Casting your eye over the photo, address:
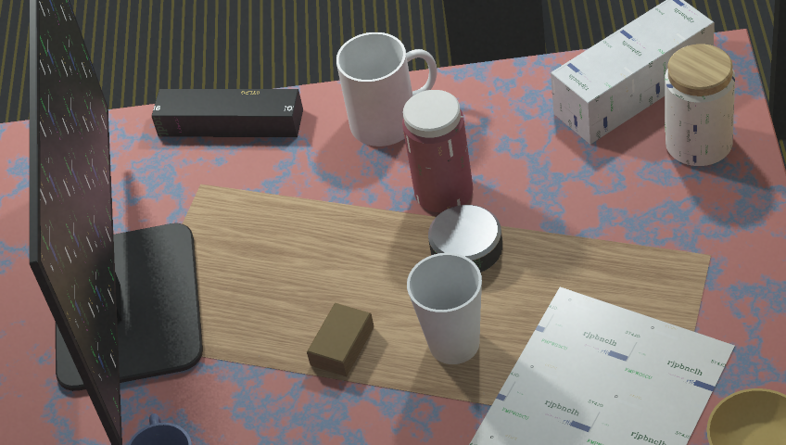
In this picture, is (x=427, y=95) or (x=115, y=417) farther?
(x=427, y=95)

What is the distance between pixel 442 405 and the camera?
1.881 meters

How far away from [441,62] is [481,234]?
1574mm

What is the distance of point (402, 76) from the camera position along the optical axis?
2079 mm

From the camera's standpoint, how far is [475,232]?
1988 millimetres

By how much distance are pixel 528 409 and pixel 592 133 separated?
1.298ft

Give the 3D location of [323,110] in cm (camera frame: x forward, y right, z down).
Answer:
(219.6, -8.8, -14.2)

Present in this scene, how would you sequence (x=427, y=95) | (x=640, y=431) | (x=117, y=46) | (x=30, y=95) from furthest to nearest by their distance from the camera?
(x=117, y=46) → (x=427, y=95) → (x=640, y=431) → (x=30, y=95)

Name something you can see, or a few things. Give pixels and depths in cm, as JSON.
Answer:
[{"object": "box", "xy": [625, 69], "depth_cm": 207.3}, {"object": "can", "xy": [467, 235], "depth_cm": 198.6}]

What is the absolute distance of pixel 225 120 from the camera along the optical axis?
2.161 metres

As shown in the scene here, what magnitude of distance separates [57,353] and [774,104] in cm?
167.4

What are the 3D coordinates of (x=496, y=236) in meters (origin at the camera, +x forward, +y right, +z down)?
(1.980, 0.119, 0.017)

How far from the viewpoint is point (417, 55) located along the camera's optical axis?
6.897ft

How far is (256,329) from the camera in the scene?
1.981m

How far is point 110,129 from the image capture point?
2.222 meters

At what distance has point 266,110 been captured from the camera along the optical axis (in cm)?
215.3

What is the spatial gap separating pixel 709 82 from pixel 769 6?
162.7 cm

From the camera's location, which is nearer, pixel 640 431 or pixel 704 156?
pixel 640 431
